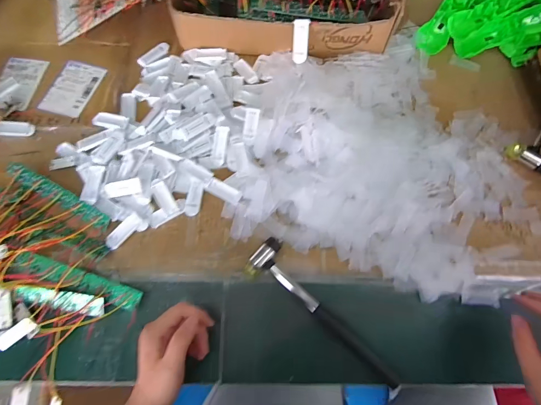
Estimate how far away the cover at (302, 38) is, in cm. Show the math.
Opposite edges: (302, 18), (300, 64)
Physical size across the view ≈ 6.8 cm
Size in pixels = √((302 - 300)² + (64 - 18)²) = 46 px
Focal length ≈ 310 px
Depth = focal length × physical size / size in pixels = 310 × 6.8 / 46 = 45.8 cm
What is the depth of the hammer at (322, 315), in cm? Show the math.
Opposite edges: (264, 240), (394, 389)
Physical size across the view ≈ 25.3 cm
Size in pixels = √((394 - 264)² + (389 - 240)²) = 198 px
Depth = focal length × physical size / size in pixels = 310 × 25.3 / 198 = 39.6 cm
